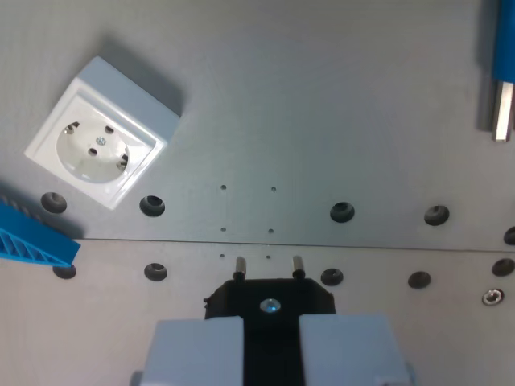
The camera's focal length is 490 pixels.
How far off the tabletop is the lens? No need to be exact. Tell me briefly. It's 12 inches up.
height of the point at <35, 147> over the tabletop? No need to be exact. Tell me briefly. It's 2 inches up.
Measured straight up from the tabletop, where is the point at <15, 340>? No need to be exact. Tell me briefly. Its height is 0 inches.
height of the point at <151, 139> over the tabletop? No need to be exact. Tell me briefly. Its height is 2 inches.
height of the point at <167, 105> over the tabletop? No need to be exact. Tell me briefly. Its height is 0 inches.
